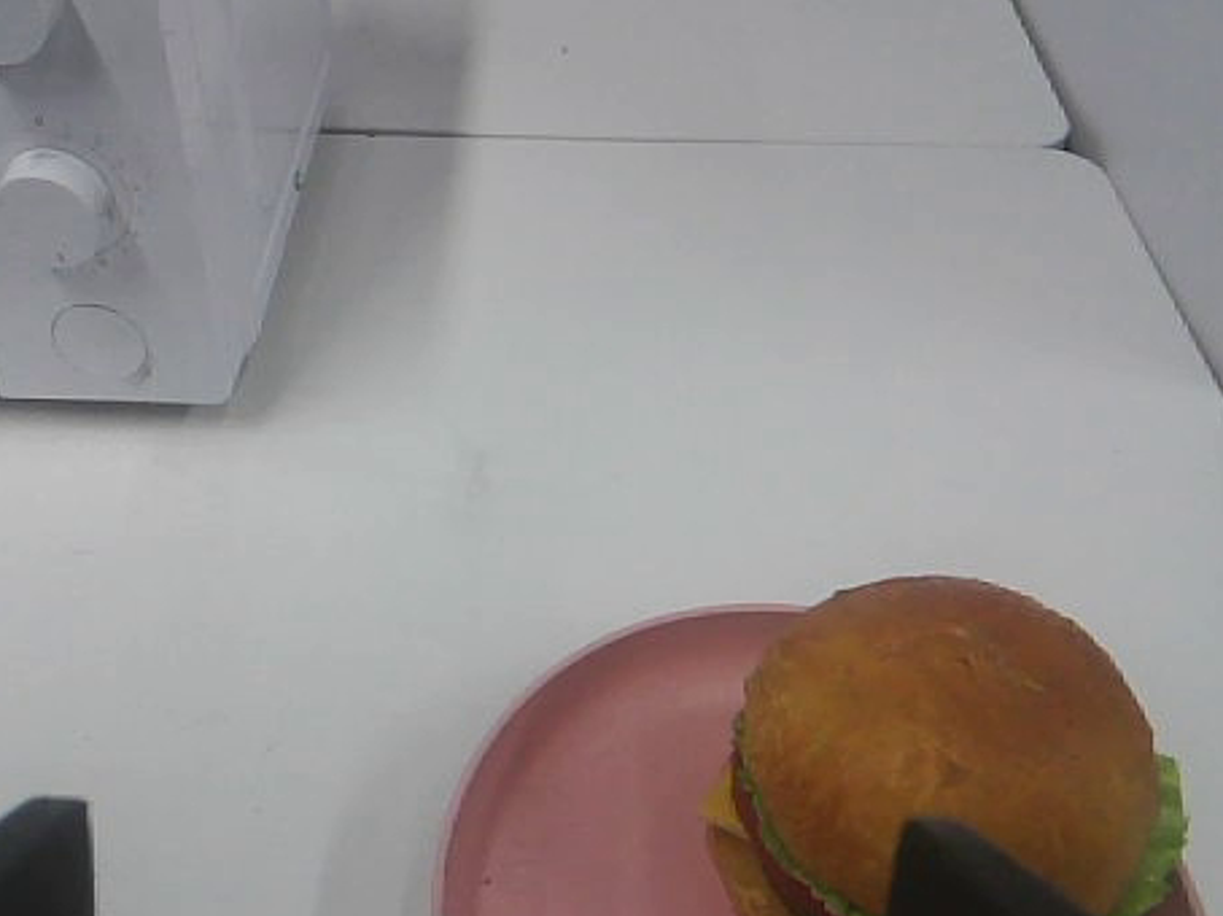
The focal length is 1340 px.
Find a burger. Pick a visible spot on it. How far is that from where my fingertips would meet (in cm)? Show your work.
Where the fingertips would meet: at (507, 902), depth ≈ 12.0 cm
Burger: at (949, 788), depth ≈ 30.8 cm
Ahead = object depth - fingertip depth = 30.8 - 12.0 = 18.8 cm
Right of the fingertips ≈ 10.1 cm
Down from the fingertips ≈ 2.2 cm
Total distance = √(ahead² + right² + down²) = √(18.8² + 10.1² + 2.2²) = 21.5 cm
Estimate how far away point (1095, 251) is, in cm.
61.0
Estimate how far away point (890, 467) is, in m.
0.513
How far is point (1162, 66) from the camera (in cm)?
60.8
